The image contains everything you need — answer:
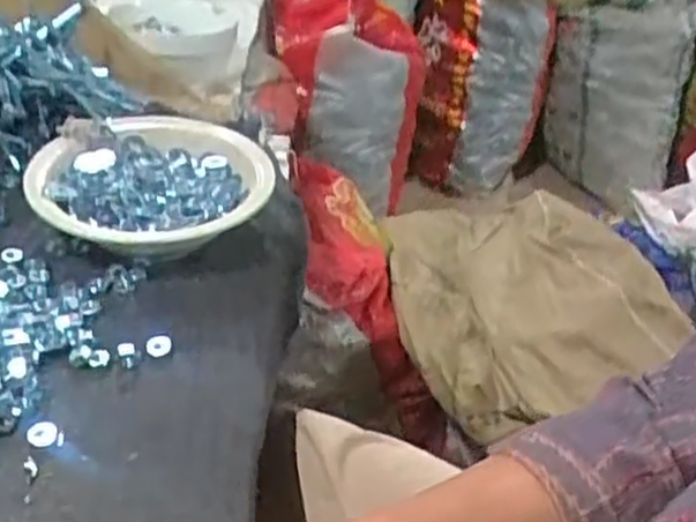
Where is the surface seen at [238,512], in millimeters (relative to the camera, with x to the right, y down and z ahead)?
(-56, 128, 420)

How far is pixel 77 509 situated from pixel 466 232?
64.9 centimetres

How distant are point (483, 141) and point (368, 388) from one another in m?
1.089

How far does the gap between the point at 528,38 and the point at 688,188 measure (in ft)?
2.749

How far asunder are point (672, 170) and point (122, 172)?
155.1 cm

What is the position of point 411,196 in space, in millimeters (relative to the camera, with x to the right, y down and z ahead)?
(128, -130, 1694)

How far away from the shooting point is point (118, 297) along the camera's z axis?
21.26 inches

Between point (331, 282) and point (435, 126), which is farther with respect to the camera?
point (435, 126)

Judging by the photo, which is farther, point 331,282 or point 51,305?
point 331,282

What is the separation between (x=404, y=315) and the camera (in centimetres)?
85.3

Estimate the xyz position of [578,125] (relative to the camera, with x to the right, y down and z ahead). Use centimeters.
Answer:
(50.6, -29.8, 185.5)

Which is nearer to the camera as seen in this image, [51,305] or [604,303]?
[51,305]

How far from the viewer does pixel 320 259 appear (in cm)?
82.3

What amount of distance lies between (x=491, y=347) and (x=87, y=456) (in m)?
0.488

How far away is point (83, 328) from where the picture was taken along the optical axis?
50.2cm

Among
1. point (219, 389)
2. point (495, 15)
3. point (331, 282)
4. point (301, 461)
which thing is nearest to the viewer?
point (219, 389)

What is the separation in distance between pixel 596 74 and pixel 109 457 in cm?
160.9

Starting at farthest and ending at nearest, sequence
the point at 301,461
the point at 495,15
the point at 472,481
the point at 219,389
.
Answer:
the point at 495,15, the point at 301,461, the point at 219,389, the point at 472,481

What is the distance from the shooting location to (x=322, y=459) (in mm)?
539

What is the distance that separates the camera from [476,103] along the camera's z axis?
5.857 ft

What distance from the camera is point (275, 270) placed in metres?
0.591

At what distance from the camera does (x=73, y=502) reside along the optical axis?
1.315ft

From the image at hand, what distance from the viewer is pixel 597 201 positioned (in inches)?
78.89
